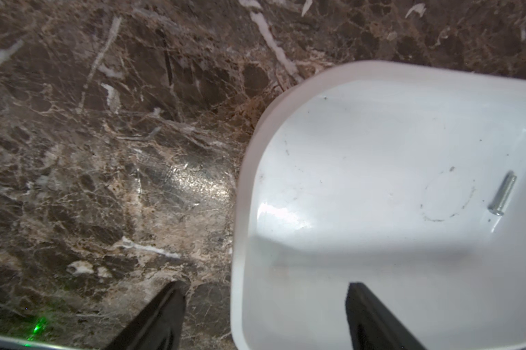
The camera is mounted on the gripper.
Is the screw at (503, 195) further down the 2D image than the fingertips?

No.

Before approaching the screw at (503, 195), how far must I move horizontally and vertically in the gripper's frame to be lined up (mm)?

Right: 201 mm, then down: 22 mm.

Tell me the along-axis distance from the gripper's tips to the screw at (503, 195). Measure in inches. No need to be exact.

~4 in.

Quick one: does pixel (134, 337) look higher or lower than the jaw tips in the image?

Lower.

